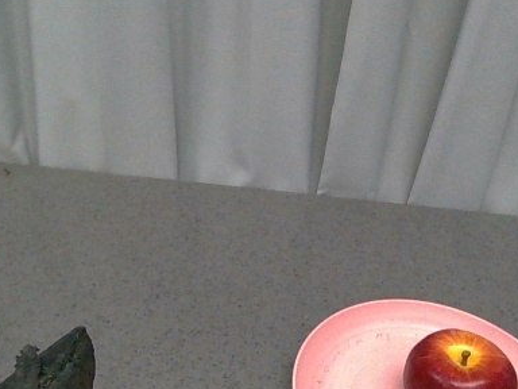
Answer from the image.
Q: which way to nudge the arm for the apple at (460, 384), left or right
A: Right
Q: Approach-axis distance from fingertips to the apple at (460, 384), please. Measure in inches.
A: 8.0 in
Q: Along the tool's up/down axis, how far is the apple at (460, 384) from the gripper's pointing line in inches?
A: Down: 8.1 in
